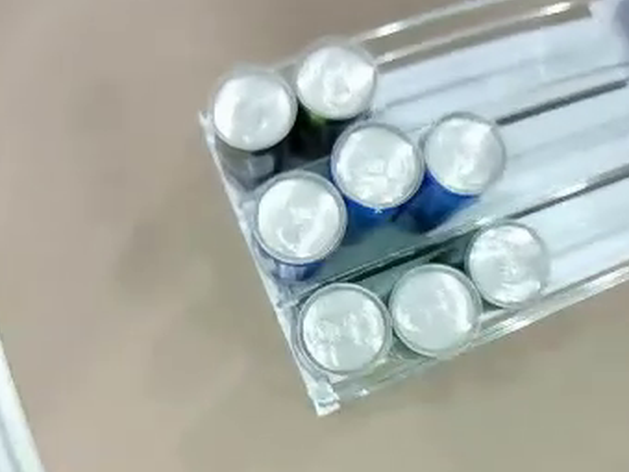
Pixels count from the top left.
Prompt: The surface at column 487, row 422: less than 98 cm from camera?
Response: yes

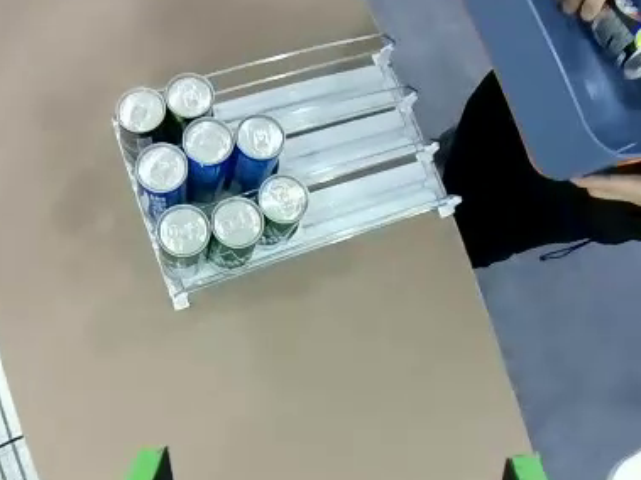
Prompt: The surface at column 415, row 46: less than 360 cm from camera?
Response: yes

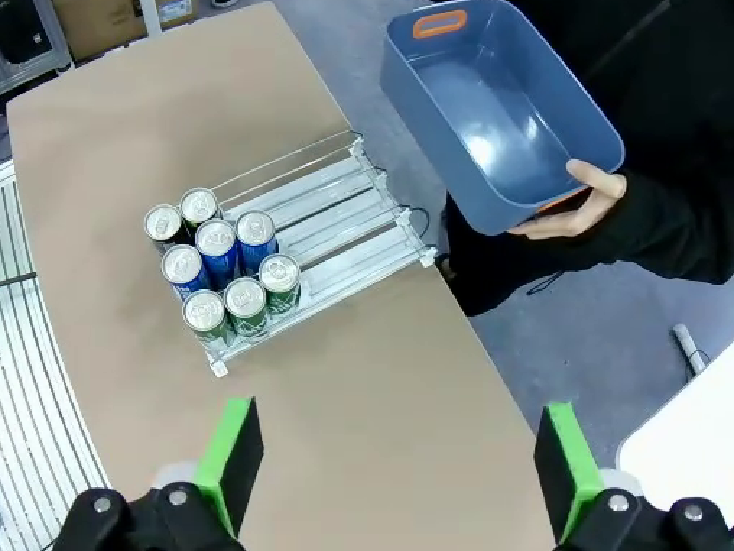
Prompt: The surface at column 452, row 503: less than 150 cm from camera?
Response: yes

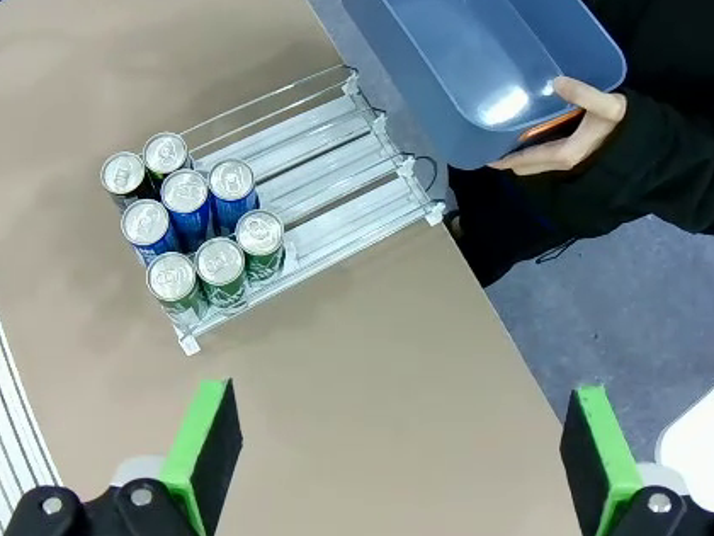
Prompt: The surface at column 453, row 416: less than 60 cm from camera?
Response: no

